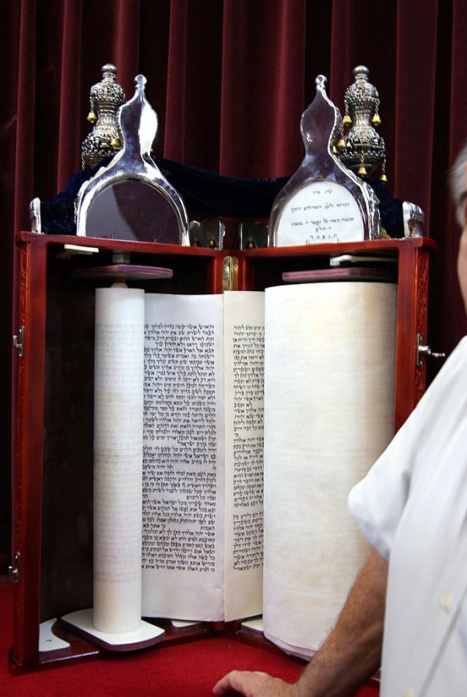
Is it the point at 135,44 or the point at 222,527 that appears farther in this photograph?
the point at 135,44

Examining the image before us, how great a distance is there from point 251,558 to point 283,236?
639 mm

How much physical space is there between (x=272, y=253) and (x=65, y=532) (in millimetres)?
706

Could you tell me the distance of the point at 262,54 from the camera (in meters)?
2.00

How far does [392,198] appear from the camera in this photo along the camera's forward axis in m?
1.56

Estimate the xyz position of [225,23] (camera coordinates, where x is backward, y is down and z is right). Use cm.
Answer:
(-197, -77, -2)

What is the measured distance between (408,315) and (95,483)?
2.21 feet

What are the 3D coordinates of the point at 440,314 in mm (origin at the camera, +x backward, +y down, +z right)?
(-1770, -72, 441)

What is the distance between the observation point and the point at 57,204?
153 cm

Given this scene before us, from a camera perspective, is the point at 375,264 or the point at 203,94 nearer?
the point at 375,264

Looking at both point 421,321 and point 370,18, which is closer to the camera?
point 421,321

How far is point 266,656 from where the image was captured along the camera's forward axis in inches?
61.4

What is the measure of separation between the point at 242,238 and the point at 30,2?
87 cm

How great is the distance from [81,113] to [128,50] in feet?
0.63

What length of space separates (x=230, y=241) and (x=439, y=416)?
112 cm

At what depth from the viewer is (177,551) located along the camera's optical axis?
1657mm

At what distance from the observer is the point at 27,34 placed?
6.66ft

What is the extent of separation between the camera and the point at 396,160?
1.79 meters

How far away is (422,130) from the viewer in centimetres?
178

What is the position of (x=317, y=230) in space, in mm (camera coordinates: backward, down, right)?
(-1557, -221, 158)

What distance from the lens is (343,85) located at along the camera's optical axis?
1853 mm
